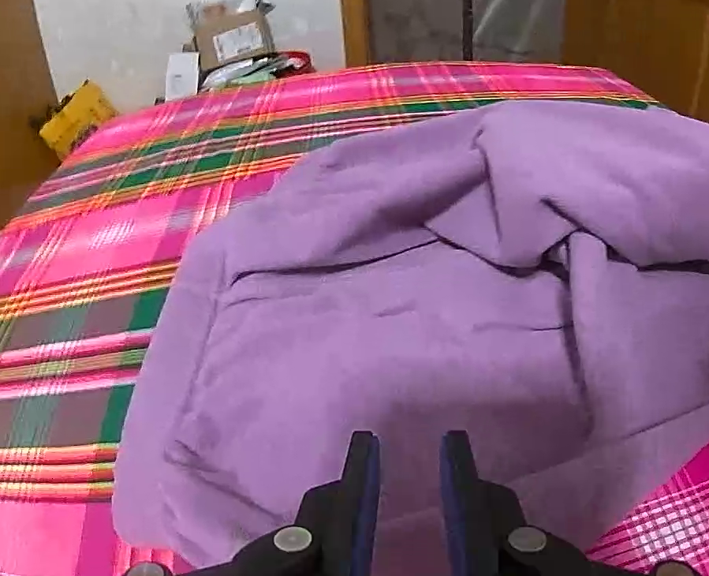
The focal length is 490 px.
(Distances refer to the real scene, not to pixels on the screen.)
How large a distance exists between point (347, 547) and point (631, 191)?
7.84 inches

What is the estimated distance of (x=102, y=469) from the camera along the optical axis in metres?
0.191

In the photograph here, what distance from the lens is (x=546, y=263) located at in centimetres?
24.3

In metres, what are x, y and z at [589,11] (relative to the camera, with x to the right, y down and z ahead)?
(0.760, -0.960, 1.301)

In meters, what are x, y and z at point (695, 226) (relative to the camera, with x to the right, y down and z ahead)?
(0.168, -0.034, 0.196)

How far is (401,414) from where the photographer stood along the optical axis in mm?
194

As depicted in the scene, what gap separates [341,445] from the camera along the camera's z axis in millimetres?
181

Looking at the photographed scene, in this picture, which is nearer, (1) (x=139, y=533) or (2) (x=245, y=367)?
(1) (x=139, y=533)

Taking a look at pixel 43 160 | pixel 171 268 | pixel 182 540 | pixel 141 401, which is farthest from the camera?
pixel 43 160

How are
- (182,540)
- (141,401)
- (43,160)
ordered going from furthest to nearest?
(43,160), (141,401), (182,540)

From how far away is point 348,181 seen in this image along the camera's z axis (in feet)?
1.032

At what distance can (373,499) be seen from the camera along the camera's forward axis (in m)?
0.098

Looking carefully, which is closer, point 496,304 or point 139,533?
point 139,533

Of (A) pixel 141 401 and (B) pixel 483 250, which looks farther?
(B) pixel 483 250

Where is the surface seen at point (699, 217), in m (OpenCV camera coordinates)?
(0.170, -0.038, 0.194)

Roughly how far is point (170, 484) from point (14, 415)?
5.59 inches

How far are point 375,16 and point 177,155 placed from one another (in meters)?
1.347

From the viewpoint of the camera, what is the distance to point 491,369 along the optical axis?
0.206 metres

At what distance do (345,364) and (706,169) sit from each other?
204 mm

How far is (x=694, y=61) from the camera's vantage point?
79.6 cm

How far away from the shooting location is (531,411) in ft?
0.610

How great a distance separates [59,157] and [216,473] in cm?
149.7

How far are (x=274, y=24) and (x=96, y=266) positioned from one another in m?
1.212
